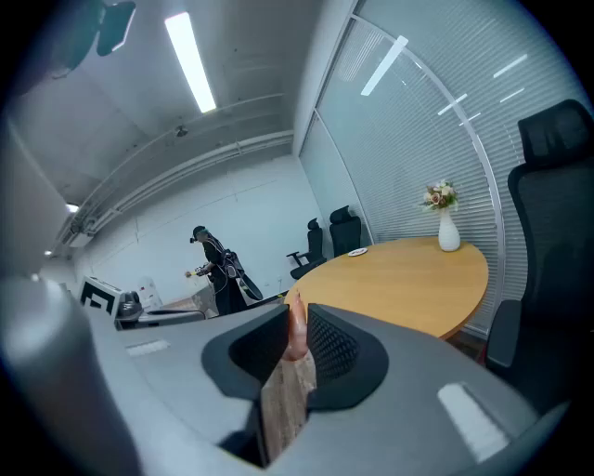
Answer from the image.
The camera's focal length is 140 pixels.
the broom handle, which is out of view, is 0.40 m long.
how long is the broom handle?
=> the broom handle is 0.40 m long.
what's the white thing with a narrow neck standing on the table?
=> it's a vase with flowers in it.
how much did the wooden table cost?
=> i can't tell the table's price from a photo.
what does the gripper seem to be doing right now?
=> holding a pinkish object
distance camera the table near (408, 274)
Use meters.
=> 0.47 m
